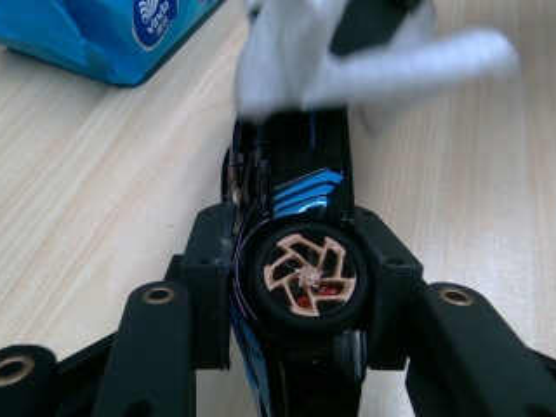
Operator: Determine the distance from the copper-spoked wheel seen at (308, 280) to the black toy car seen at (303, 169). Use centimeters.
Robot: about 2.5 centimeters
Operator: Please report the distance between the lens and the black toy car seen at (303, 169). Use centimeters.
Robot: about 8.3 centimeters
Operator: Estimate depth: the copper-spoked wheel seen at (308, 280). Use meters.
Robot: about 0.071 meters
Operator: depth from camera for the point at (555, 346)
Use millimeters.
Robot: about 125 millimeters
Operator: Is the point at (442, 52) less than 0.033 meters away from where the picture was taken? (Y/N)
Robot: N
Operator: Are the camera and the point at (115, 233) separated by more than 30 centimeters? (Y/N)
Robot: N
